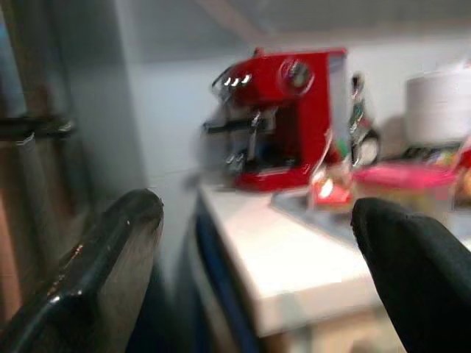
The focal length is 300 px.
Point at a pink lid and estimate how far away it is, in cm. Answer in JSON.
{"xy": [393, 176], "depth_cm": 32.1}
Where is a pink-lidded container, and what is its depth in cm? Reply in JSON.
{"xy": [422, 187], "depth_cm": 29.0}
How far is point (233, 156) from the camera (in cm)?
65.9
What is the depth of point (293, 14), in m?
0.828
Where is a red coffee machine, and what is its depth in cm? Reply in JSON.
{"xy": [288, 99], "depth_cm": 60.4}
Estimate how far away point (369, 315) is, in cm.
29.7
